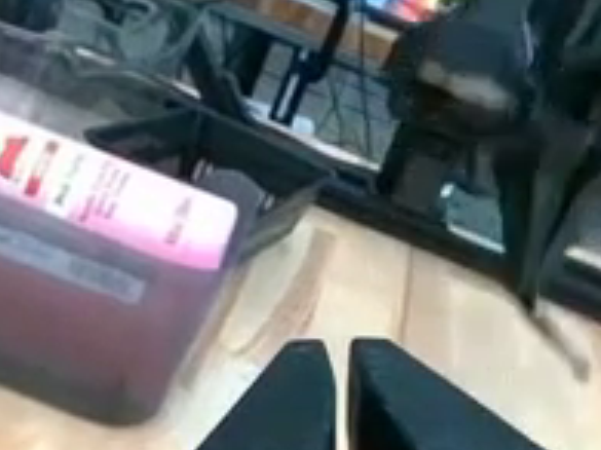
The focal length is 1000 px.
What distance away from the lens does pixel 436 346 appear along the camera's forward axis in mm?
605

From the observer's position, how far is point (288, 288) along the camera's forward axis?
0.60 metres

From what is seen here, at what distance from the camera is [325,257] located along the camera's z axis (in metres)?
0.67

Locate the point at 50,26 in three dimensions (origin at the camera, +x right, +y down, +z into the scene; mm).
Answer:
(-187, -149, 743)

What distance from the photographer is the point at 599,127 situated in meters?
0.46

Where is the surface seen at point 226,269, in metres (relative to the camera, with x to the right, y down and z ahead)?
(-0.032, 0.019, 0.421)

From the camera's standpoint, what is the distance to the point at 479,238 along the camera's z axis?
0.77 metres

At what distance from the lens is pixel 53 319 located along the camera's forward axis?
1.301ft

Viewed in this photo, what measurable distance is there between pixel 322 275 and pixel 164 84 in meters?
0.20

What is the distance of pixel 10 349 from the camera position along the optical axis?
399 millimetres

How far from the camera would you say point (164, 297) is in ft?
1.32

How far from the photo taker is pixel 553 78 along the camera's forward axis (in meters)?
0.47

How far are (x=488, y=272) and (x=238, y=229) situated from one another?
0.36 meters

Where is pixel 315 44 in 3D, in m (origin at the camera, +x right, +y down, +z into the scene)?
(0.025, -0.320, 1.784)
